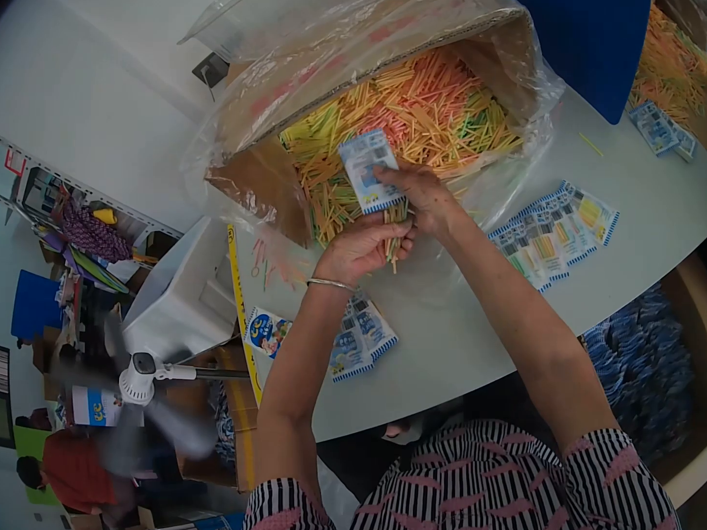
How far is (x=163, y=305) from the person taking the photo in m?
0.686

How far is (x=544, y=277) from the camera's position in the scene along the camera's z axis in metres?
0.325

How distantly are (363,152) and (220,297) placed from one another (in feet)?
2.042

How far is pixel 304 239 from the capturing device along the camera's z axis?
0.495 meters

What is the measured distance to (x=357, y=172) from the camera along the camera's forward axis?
0.377m

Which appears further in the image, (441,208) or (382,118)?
(382,118)

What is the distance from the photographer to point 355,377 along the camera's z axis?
387 millimetres

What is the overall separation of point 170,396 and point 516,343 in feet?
4.023

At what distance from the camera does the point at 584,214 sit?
32.2cm

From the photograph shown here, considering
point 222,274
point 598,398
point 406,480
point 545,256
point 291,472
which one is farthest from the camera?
point 222,274

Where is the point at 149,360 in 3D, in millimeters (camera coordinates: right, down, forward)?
(-416, 183, 475)

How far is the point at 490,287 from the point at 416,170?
0.168 metres

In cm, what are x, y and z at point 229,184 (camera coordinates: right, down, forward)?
(-15.0, -9.8, 32.9)

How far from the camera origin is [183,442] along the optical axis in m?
0.498

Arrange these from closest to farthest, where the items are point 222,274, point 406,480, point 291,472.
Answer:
1. point 291,472
2. point 406,480
3. point 222,274

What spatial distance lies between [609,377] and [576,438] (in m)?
0.388

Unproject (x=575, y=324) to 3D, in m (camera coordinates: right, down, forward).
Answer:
(0.503, 0.131, 0.530)

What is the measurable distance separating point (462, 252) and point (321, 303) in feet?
0.556

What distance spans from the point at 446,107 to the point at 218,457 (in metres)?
1.390

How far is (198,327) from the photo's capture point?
0.711 meters

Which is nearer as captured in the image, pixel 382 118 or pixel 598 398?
pixel 598 398

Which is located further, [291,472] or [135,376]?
[135,376]

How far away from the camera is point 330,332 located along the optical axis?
0.355m
